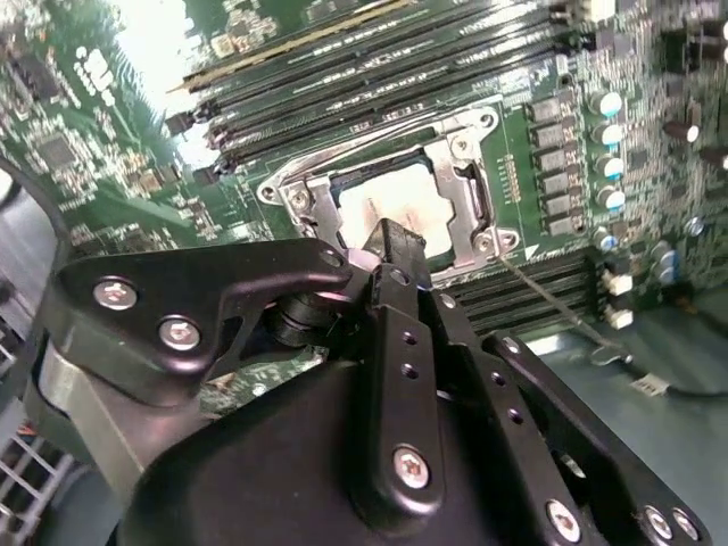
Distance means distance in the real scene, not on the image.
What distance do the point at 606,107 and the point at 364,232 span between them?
0.106 metres

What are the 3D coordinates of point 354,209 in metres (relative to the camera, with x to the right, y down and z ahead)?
(-0.003, -0.025, 0.189)

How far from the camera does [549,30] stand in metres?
0.162

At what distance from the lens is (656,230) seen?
0.207 m

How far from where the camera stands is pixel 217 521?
0.052 m

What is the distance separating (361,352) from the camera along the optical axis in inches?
3.81

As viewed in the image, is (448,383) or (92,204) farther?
(92,204)

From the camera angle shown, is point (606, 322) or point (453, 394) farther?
point (606, 322)

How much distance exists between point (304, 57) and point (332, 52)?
0.035ft

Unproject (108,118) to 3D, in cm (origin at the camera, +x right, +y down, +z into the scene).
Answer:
(-10.0, -6.0, 17.7)

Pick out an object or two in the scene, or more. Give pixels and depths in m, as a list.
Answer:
- cpu (375, 201): 0.187 m

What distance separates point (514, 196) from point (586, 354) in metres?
0.093

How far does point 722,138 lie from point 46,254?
311mm

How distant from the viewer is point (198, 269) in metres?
0.086

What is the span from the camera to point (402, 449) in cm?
6.6

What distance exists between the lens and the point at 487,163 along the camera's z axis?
18.9cm

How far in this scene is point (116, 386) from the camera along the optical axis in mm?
67

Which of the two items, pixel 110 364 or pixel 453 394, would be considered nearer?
pixel 110 364
